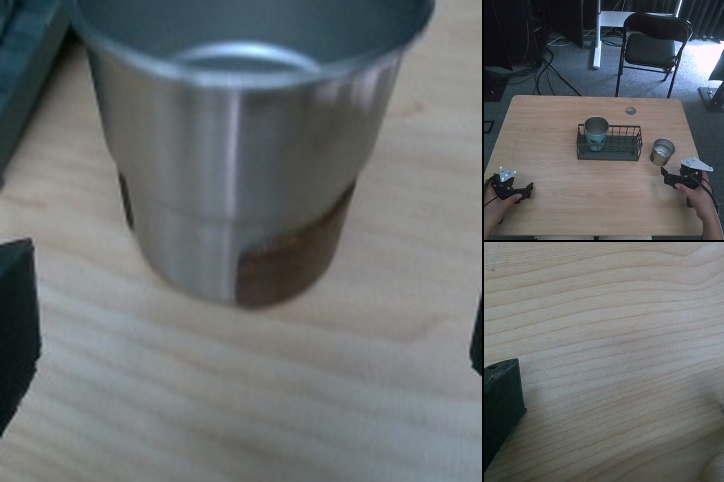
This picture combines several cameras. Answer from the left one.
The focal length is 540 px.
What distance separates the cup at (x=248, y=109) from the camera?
9.8 cm
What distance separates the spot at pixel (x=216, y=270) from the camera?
14.5 cm
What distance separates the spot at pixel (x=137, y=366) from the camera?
14.6 cm
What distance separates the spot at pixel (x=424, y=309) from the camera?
16.3 cm
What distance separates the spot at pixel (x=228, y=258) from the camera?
14.0 cm
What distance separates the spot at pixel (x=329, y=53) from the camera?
15.8 cm
